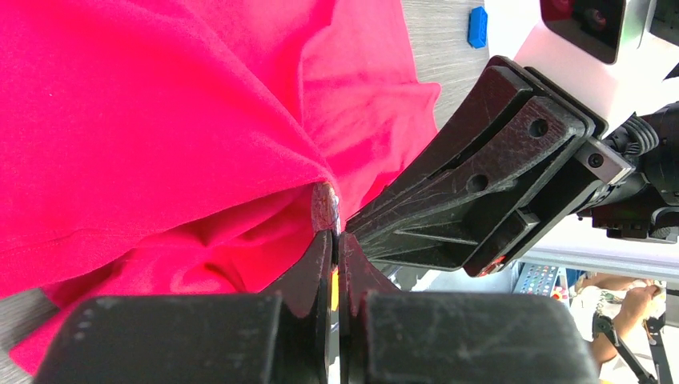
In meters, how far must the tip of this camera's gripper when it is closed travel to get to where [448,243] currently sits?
0.082

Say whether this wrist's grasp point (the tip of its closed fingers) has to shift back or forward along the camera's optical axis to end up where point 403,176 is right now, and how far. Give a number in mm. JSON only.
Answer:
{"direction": "forward", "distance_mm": 24}

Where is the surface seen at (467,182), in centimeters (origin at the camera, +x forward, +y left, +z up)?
(15.7, -5.8, 0.5)

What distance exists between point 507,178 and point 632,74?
0.062 m

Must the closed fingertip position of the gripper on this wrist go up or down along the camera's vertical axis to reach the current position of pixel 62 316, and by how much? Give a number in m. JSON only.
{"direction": "down", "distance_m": 0.055}

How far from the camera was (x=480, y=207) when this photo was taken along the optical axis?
7.00 inches

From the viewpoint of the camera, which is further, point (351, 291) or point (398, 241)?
point (398, 241)

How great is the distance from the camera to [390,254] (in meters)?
0.187

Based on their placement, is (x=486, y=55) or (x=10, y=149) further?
(x=486, y=55)

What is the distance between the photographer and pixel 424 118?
506 mm

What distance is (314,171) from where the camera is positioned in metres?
0.167

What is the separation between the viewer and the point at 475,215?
0.181 m

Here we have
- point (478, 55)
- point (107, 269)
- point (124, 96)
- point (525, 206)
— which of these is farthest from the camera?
point (478, 55)

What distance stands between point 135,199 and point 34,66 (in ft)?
0.289

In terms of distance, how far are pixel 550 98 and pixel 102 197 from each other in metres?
0.239

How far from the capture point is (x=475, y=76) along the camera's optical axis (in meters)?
0.669

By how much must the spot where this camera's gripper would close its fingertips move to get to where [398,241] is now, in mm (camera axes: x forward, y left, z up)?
(30, -34, -7)

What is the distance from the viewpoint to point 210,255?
10.02 inches

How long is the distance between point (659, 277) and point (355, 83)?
76.3cm

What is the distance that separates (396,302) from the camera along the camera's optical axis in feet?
0.111

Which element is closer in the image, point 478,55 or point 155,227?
point 155,227

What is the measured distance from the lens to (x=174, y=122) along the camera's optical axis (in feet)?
0.646

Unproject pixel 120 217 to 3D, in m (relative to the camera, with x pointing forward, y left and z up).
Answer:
(0.202, 0.129, -0.014)

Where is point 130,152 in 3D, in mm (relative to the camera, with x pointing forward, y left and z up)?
(201, 122, 24)

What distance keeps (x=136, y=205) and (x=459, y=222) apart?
0.185m

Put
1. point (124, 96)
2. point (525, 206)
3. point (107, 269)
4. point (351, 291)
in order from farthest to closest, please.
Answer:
1. point (107, 269)
2. point (124, 96)
3. point (525, 206)
4. point (351, 291)
